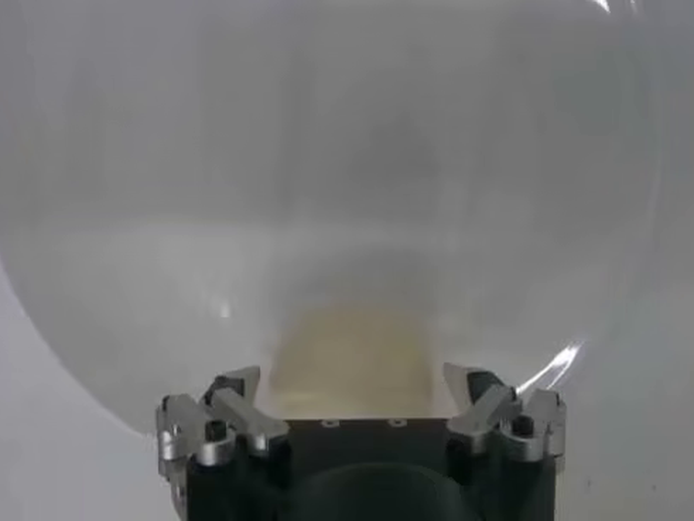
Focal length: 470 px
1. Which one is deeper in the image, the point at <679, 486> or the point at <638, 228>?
the point at <679, 486>
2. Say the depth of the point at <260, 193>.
228mm
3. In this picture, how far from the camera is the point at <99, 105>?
210mm
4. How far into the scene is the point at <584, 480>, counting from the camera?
279mm
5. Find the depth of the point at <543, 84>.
228mm
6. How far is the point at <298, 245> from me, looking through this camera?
235mm
